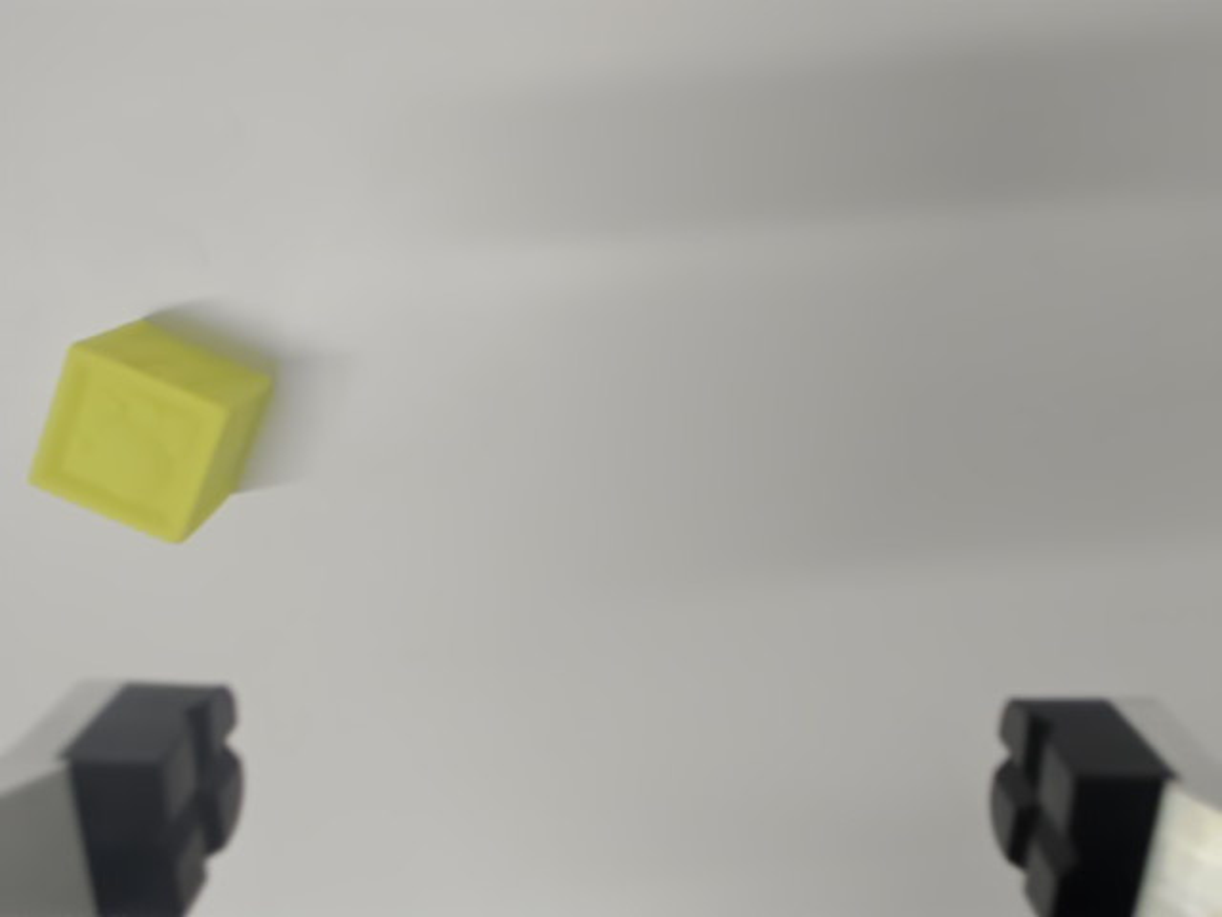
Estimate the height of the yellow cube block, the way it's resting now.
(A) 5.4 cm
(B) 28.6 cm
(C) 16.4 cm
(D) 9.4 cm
(A) 5.4 cm
